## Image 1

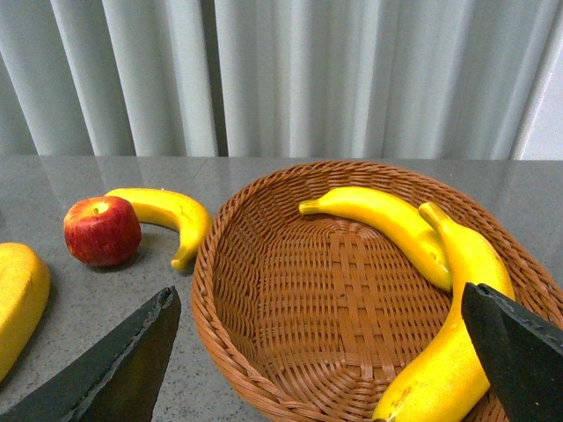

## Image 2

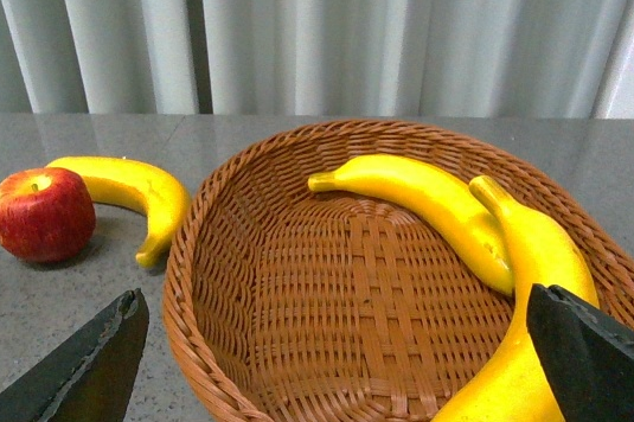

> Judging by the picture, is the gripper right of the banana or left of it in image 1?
right
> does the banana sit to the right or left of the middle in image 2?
left
